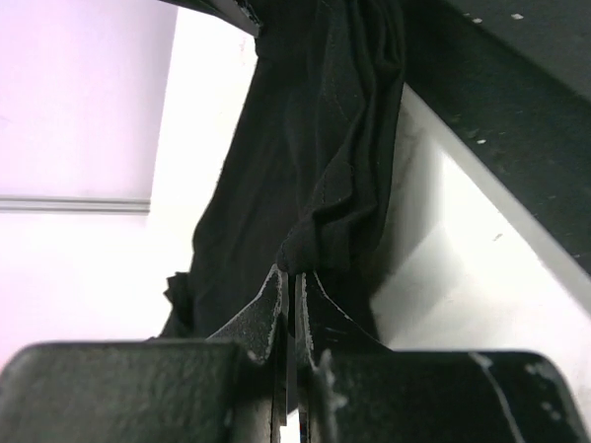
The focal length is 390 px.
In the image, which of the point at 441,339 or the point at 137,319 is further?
the point at 137,319

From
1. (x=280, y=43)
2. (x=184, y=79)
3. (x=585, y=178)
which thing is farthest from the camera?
(x=184, y=79)

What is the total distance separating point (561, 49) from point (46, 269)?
0.916 m

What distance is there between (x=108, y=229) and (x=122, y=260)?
0.099 metres

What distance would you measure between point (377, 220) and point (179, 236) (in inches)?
19.90

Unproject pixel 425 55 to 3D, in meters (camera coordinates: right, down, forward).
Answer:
(0.053, -0.067, 0.156)

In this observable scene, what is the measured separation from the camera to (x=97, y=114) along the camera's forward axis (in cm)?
78.3

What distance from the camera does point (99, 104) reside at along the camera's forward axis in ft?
2.517

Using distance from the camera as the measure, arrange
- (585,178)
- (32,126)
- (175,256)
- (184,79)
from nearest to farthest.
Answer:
(585,178)
(184,79)
(175,256)
(32,126)

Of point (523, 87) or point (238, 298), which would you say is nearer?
point (523, 87)

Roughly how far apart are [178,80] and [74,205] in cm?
47.6

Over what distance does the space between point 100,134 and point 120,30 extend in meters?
0.228

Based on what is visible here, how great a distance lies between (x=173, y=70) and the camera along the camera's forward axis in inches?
26.36

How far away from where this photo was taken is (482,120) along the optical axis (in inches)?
5.21

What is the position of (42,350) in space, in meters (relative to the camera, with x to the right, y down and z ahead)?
(-0.022, 0.011, 0.034)

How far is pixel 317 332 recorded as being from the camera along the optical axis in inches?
3.18

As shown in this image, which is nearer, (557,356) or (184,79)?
(557,356)

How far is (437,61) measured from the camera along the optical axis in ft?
0.493

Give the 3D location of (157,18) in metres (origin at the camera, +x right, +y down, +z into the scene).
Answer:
(-0.248, -0.364, 0.689)

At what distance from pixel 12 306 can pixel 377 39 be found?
0.831m

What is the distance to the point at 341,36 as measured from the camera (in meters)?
0.158

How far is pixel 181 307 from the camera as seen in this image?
0.514m

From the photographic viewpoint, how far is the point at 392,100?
15.0cm
